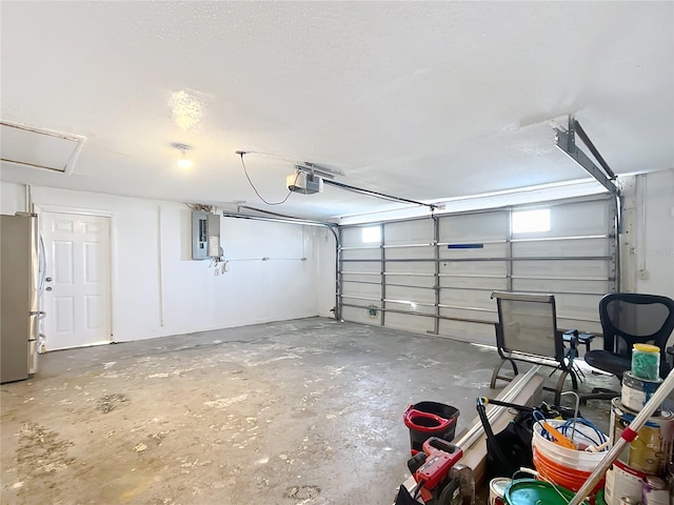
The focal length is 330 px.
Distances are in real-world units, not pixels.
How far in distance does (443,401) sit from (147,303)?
191 inches

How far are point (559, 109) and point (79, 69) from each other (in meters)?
2.95

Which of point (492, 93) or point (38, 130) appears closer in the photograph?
point (492, 93)

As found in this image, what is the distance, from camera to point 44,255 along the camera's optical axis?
447 centimetres

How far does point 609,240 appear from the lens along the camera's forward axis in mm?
4148

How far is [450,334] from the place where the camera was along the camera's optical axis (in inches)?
222

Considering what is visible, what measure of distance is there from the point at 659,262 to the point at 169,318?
6.95m

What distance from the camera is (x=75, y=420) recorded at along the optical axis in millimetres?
2650

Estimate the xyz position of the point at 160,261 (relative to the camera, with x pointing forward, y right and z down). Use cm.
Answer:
(565, -303, 15)

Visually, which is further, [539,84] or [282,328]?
[282,328]

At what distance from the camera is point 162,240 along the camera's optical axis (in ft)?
18.7

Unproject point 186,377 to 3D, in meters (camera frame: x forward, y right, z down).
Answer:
(3.64, -1.66, 1.38)

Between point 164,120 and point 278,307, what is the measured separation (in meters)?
5.37

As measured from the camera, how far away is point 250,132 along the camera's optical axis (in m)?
2.61

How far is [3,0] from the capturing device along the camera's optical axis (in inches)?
50.8

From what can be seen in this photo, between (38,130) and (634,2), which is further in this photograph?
(38,130)

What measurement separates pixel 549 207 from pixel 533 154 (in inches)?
72.9

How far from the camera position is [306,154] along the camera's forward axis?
315 cm

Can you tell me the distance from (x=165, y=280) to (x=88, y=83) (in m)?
4.33

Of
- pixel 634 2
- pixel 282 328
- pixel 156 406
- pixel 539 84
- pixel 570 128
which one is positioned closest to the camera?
pixel 634 2

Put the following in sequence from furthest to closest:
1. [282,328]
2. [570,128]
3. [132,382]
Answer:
1. [282,328]
2. [132,382]
3. [570,128]

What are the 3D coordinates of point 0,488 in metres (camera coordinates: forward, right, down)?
(1.84, -1.88, 1.32)

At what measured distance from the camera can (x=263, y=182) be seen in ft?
14.1
